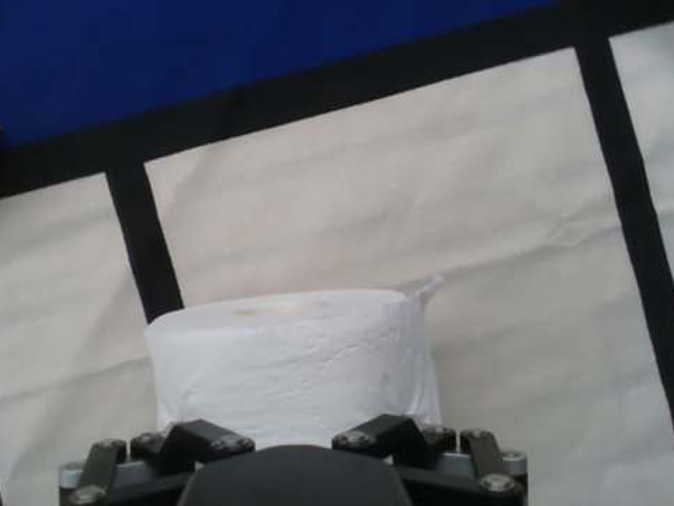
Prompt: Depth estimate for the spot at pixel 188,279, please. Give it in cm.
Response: 33.9 cm, roughly.

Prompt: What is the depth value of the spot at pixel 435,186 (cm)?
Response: I'd estimate 35.2 cm.

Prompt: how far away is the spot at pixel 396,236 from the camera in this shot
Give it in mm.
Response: Depth: 350 mm.

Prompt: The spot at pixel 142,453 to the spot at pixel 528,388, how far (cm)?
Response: Straight line: 26.3 cm.

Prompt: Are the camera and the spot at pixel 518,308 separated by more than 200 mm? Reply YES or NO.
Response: YES

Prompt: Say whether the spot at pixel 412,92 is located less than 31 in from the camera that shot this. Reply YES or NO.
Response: YES

